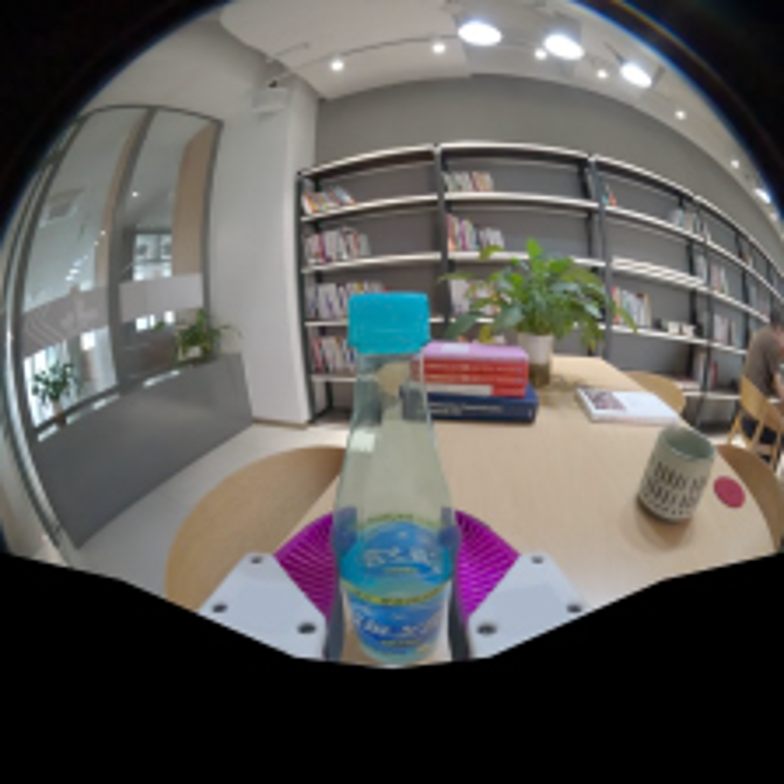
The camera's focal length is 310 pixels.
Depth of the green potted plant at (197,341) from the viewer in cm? About 212.3 cm.
